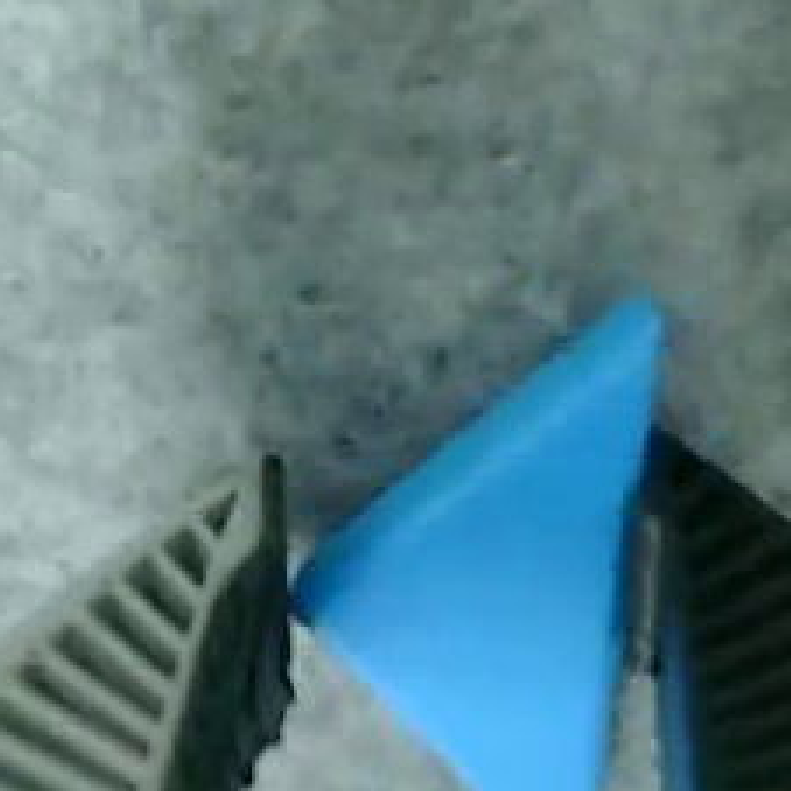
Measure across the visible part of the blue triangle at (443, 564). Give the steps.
True span ≈ 2.4 cm
Endpoints: (316, 546), (631, 591)
Span in pixels = √((631 - 316)² + (591 - 546)²) = 318 px
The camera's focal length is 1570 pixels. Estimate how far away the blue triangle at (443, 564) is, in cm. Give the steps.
Depth = focal length · true span / span in pixels = 1570 · 2.4 / 318 = 11.8 cm
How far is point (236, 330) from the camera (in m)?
0.119
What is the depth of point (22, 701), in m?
0.095
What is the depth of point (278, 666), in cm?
11.4
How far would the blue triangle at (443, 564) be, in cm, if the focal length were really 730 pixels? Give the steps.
Depth = focal length · true span / span in pixels = 730 · 2.4 / 318 = 5.5 cm
